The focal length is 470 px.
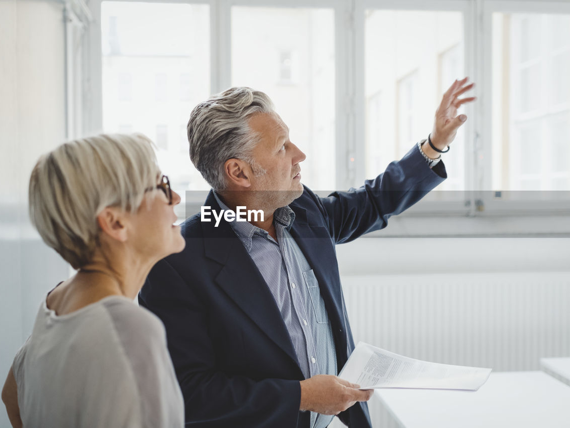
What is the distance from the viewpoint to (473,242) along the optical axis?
9.03 feet

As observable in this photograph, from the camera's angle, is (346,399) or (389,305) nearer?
(346,399)

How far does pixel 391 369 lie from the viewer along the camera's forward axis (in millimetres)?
1124

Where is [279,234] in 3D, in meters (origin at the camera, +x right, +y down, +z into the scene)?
(-0.02, 0.06, 1.30)

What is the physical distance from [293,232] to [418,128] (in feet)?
6.23

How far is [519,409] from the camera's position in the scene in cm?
142

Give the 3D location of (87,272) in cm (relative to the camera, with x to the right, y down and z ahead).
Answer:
(-28, 8, 66)

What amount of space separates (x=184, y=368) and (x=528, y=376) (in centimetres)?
131

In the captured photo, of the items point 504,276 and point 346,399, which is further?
point 504,276

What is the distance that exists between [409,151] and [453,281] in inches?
50.2

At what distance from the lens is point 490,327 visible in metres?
2.58

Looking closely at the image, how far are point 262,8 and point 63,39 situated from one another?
44.8 inches

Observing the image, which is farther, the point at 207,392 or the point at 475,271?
the point at 475,271

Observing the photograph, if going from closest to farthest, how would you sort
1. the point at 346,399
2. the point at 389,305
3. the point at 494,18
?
1. the point at 346,399
2. the point at 389,305
3. the point at 494,18

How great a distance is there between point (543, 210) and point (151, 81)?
2.50m

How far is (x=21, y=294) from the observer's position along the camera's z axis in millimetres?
1519

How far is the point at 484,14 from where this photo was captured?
2841mm

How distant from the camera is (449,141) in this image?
143 cm

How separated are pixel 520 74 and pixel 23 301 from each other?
3.04 meters

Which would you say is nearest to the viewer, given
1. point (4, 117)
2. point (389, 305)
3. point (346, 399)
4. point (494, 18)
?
point (346, 399)

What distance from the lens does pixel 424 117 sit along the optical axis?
2944mm

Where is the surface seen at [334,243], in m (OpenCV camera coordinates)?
(0.15, 0.09, 1.47)

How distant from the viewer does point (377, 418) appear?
8.01 feet
